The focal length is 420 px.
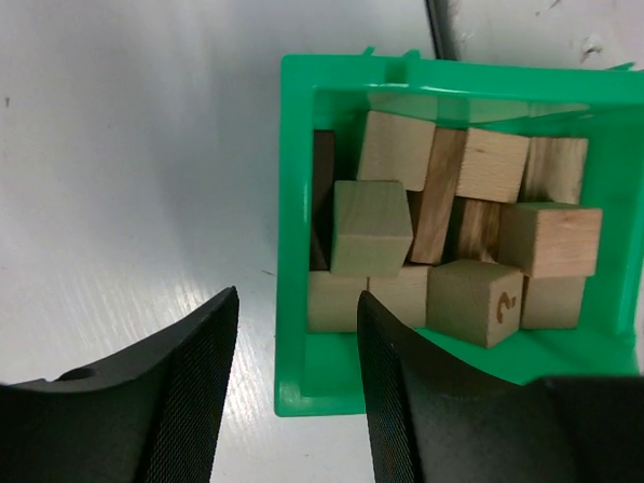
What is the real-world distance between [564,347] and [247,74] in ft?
0.632

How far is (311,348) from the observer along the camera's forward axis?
17.4 centimetres

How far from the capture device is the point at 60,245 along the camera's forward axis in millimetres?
191

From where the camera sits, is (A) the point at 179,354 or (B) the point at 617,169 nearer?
(A) the point at 179,354

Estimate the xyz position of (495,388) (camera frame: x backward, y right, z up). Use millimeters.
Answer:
(-68, 28, -24)

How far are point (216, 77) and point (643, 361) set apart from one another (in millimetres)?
301

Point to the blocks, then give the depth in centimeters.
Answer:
(369,226), 16.3 centimeters

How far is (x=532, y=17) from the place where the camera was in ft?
0.686

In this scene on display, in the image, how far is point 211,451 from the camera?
0.370ft

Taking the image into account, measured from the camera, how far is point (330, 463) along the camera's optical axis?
0.240 m

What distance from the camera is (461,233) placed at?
0.653ft

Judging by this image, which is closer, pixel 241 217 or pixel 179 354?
pixel 179 354

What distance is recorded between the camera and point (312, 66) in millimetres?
125

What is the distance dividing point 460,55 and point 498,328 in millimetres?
131

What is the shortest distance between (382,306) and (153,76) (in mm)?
144

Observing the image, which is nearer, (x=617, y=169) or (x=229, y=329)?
(x=229, y=329)

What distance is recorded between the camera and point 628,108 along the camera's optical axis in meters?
0.155

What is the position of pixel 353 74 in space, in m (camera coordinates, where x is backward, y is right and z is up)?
(-0.126, 0.009, 0.050)
